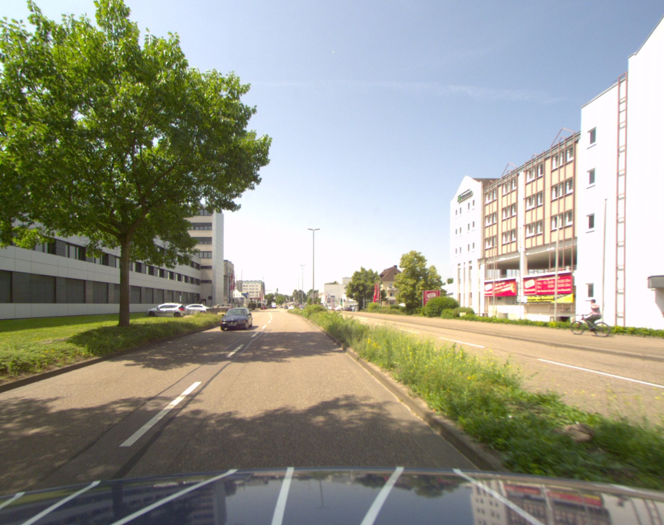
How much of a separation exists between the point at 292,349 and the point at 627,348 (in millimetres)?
12504

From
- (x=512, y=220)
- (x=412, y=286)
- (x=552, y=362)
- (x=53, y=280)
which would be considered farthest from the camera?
(x=412, y=286)

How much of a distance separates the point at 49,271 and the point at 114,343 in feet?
66.6

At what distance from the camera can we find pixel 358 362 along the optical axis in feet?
26.1

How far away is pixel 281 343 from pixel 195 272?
56335mm

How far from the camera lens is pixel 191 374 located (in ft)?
23.8

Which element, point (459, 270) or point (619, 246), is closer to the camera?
point (619, 246)

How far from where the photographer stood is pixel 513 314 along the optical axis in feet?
128

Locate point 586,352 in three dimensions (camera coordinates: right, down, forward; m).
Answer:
(9.01, 3.31, 12.63)

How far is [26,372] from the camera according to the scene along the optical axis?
591 centimetres

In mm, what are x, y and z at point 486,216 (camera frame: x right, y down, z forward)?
(19341, -5506, 45710)

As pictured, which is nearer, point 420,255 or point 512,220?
point 512,220

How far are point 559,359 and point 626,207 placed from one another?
62.0ft

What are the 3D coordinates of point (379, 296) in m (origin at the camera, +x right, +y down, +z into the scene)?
(9.01, 7.03, 66.49)

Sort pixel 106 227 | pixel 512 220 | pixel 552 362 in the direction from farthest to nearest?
1. pixel 512 220
2. pixel 106 227
3. pixel 552 362

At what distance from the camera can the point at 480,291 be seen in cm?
4573

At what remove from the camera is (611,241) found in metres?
25.2

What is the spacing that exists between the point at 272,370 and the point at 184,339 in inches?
361

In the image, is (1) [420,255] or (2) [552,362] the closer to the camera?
(2) [552,362]

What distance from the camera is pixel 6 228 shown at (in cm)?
1138

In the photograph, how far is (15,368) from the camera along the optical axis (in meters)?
5.70

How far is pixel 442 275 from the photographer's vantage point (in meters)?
45.4

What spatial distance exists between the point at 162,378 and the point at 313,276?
31.1 metres
